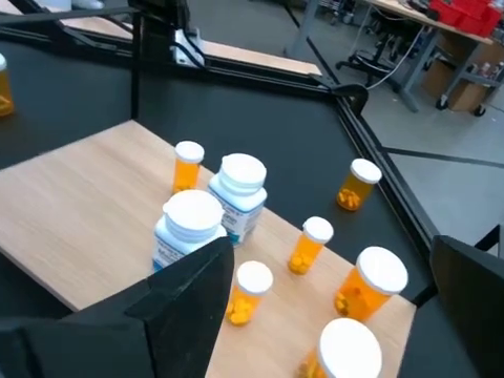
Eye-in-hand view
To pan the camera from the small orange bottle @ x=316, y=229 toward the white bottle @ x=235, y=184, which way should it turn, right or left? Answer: Left
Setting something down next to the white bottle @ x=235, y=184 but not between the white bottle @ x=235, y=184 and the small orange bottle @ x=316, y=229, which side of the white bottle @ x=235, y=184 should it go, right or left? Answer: Left
